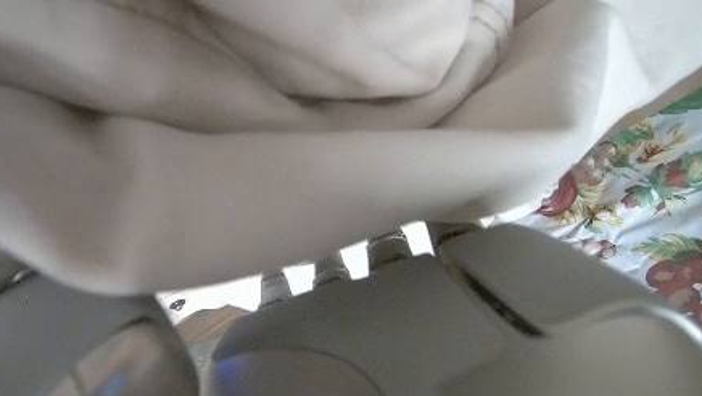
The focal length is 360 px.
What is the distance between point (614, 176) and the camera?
16.76 inches

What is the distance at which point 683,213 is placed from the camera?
1.302 feet

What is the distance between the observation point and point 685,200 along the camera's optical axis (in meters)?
0.40

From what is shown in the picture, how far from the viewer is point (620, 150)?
425mm

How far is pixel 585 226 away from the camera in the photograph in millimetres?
437

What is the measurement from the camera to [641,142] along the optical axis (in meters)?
0.41

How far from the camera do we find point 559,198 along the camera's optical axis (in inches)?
17.81

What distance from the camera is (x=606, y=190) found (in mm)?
429

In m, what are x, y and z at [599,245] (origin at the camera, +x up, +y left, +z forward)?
(-0.045, -0.250, 0.432)

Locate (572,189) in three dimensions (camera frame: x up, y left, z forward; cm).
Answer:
(0.9, -23.3, 44.6)

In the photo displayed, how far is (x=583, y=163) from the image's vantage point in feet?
1.46
